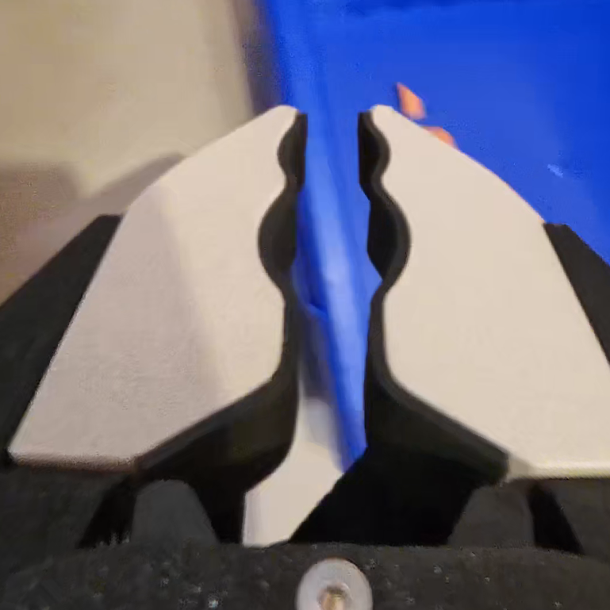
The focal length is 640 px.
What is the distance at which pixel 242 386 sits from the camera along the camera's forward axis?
0.075 meters

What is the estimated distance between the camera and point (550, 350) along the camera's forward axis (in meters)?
0.078

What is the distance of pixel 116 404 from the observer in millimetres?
74

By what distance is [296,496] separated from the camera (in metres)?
0.294

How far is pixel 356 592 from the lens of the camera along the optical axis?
58 millimetres

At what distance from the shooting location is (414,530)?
255mm

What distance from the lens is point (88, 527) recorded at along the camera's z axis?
6.5cm

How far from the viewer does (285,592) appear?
0.189 feet
